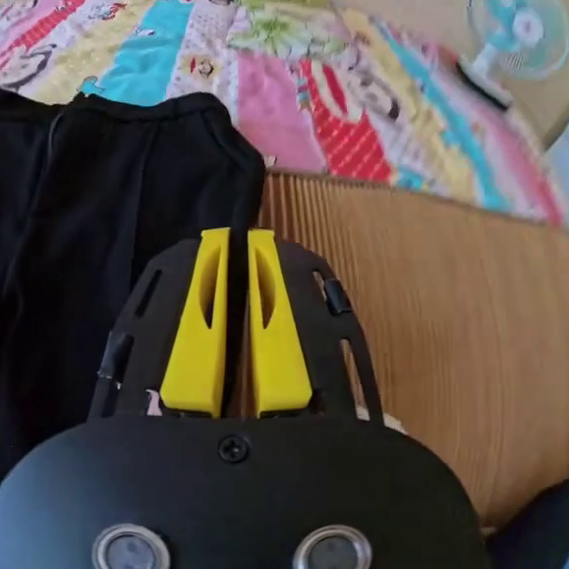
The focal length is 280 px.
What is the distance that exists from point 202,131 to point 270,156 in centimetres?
9.5

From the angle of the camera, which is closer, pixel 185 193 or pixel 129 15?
pixel 185 193

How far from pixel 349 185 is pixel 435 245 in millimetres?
141

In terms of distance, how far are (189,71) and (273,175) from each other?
0.910 feet

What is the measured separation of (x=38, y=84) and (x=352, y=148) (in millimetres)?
545

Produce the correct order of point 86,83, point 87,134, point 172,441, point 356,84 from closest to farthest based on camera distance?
point 172,441, point 87,134, point 86,83, point 356,84

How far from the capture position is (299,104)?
0.374 m

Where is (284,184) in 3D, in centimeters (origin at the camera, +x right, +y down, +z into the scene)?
(0.2, -11.0, 29.3)

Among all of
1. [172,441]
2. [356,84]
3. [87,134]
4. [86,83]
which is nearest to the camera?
[172,441]

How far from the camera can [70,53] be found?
29.5cm

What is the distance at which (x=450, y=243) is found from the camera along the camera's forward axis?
0.350 metres

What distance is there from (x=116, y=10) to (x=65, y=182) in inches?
25.21

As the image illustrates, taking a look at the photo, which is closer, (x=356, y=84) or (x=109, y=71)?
(x=109, y=71)

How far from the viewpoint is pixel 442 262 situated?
0.333 m

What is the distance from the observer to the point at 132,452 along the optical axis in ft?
0.146

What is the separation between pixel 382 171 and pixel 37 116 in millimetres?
456

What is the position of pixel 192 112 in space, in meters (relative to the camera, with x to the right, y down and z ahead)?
(-0.097, -0.188, 0.252)

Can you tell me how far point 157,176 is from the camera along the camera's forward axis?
224 mm

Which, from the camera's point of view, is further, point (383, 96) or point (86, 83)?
point (383, 96)

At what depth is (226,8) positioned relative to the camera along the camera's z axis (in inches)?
17.41

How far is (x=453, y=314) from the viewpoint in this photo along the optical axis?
0.313m

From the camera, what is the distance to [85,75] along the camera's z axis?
293 mm

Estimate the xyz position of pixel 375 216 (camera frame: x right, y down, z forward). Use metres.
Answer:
(0.112, -0.078, 0.320)
